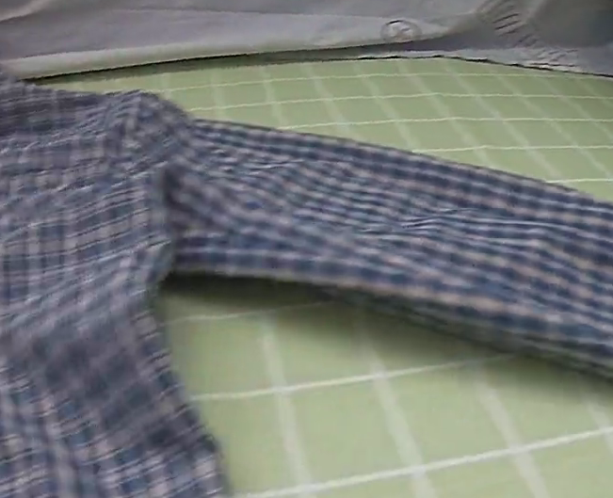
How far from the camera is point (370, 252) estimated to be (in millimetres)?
294

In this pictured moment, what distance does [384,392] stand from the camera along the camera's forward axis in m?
0.254

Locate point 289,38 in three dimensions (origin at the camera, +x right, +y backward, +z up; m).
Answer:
(-0.017, -0.560, 0.174)

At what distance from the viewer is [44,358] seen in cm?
25.4

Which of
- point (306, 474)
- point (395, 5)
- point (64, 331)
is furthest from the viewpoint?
point (395, 5)

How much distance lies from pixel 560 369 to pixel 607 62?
0.425 meters

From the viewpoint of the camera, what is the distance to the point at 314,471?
0.223 m

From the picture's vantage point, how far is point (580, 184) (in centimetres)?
39.3

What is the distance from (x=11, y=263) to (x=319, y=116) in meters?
0.237

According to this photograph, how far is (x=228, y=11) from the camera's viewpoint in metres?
0.562

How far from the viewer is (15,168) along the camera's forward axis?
38.3 cm

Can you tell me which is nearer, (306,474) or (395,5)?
(306,474)

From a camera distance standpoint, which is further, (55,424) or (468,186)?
(468,186)

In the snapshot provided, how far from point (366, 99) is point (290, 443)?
0.315m

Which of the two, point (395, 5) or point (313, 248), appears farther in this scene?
point (395, 5)

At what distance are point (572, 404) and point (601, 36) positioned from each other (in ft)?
1.488

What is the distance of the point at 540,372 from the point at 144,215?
0.178m

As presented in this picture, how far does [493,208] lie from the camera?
0.357 meters

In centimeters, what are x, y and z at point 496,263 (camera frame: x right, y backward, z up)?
(8.5, -30.6, -0.5)

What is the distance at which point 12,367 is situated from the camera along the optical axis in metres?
0.253

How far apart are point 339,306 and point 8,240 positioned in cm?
16.1

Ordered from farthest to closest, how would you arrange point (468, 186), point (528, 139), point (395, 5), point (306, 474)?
1. point (395, 5)
2. point (528, 139)
3. point (468, 186)
4. point (306, 474)

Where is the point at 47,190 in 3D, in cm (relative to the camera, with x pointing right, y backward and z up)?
(-14.3, -36.9, 3.5)
